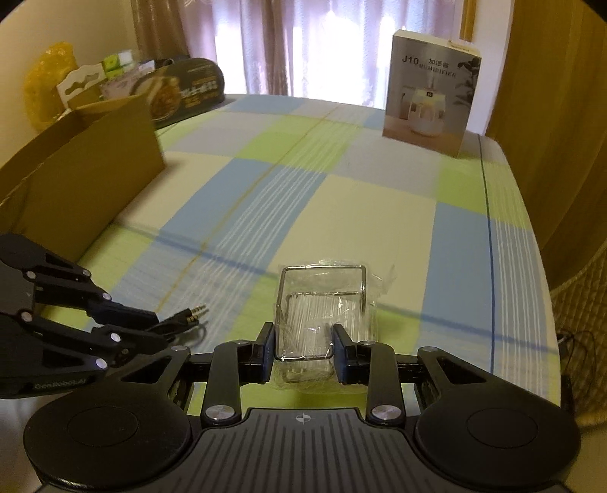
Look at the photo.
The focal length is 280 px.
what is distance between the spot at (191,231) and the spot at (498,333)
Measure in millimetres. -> Straight-line distance, the spot at (191,231) to the spot at (498,333): 334 mm.
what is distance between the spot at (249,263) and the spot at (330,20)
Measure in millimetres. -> Straight-line distance, the spot at (249,263) to the spot at (330,20): 1344 mm.
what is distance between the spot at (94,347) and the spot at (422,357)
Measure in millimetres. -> Straight-line distance, the spot at (94,347) to the spot at (422,357): 151 mm.
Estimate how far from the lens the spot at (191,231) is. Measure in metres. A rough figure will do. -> From where the picture was taken, the spot at (191,231) is about 0.30 m away.
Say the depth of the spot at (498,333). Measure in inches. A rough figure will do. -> In camera coordinates, the spot at (498,333) has a depth of 8 in.
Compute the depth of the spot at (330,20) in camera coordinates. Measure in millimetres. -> The z-distance from the camera to the spot at (330,20) is 962 mm.
